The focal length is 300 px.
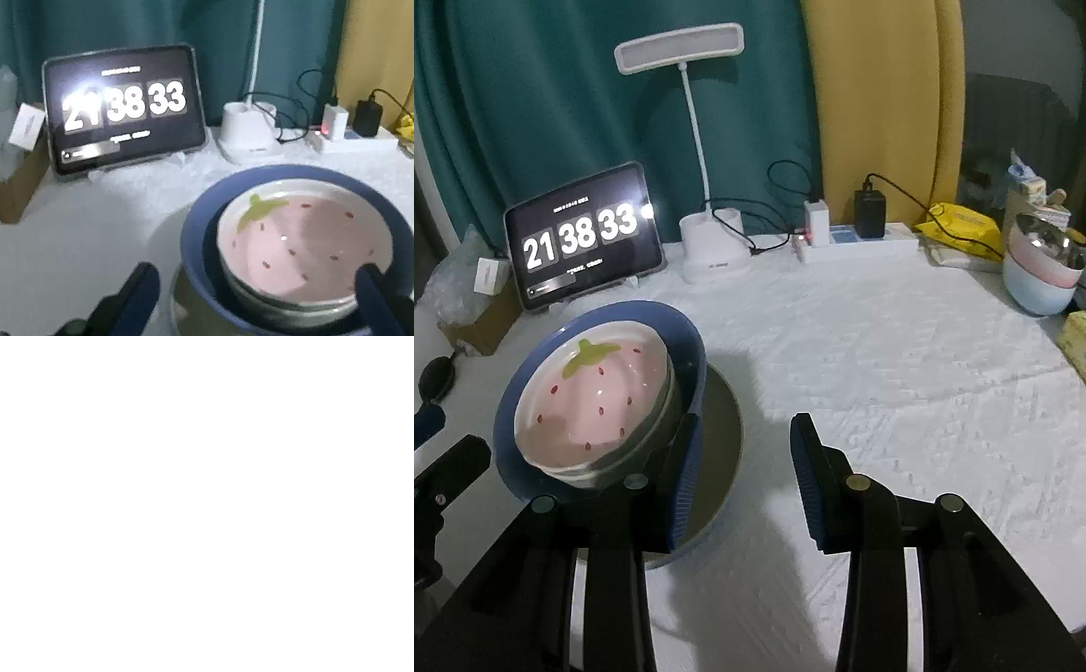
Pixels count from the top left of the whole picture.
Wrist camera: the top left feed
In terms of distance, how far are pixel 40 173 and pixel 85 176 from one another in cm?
7.4

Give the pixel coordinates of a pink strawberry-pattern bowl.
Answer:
(305, 241)

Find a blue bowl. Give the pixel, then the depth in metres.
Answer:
[199, 245], 0.194 metres

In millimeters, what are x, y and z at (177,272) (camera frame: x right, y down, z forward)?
(-27, 88, 242)

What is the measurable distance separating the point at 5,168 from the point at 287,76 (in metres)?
0.477

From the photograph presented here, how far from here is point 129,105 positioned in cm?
43.4

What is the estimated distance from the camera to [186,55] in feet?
1.538

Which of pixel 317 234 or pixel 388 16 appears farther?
pixel 388 16

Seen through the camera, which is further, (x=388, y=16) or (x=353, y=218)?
(x=388, y=16)

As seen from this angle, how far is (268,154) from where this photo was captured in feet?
1.576

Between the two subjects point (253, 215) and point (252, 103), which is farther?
point (252, 103)

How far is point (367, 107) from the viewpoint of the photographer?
1.594 ft

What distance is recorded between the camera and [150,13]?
0.451 m

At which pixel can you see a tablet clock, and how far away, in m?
[126, 110], 0.432 m

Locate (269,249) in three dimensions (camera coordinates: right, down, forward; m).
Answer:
(0.051, 0.067, 0.236)

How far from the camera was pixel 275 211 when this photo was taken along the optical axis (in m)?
0.239

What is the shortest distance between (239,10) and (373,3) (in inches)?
9.50

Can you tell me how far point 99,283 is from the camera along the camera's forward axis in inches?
10.46

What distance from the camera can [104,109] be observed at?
41.9cm

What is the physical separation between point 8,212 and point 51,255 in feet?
0.308
